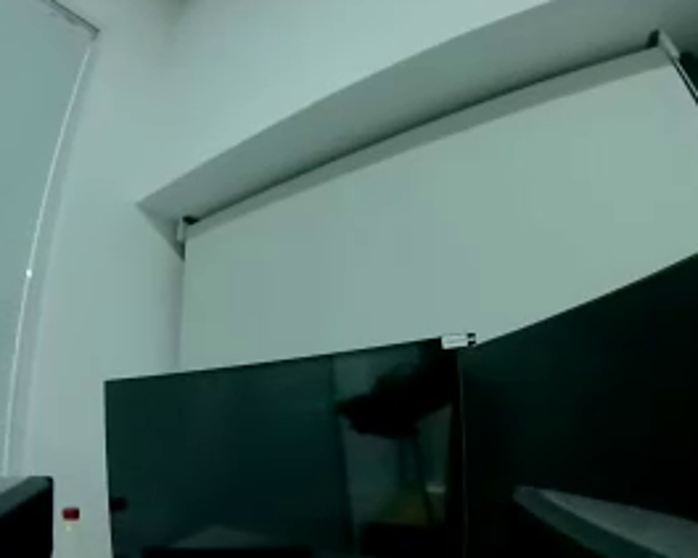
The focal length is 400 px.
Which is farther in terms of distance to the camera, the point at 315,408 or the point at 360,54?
the point at 360,54

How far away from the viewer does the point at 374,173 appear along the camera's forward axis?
87.7 cm

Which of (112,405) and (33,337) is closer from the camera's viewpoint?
(112,405)

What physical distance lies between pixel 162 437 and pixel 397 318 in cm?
46.4

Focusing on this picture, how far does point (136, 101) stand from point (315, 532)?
1.31 m

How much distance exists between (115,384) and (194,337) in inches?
16.43

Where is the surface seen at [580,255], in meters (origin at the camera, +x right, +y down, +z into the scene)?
(0.383, -0.041, 0.640)

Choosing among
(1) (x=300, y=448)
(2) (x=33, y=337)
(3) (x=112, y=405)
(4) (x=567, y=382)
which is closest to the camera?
(4) (x=567, y=382)

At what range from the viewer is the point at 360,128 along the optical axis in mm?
878

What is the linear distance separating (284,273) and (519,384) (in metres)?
0.75

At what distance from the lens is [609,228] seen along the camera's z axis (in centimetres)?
62.8

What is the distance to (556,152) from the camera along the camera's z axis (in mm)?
701

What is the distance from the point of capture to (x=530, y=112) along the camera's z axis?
0.74 meters

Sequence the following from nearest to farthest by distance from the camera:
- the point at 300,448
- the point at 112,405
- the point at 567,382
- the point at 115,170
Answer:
the point at 567,382, the point at 300,448, the point at 112,405, the point at 115,170

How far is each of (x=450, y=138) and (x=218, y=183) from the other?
1.941 feet

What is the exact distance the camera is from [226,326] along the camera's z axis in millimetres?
960

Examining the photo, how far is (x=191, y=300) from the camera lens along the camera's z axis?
3.437 feet

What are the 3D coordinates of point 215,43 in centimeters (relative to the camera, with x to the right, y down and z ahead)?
(-39.7, -75.8, 113.0)

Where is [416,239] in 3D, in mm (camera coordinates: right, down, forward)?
(131, -77, 786)

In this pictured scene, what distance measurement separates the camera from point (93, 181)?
938 mm

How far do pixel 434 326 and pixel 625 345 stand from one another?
1.894ft

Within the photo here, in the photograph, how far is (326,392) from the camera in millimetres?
403

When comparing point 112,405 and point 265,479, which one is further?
point 112,405
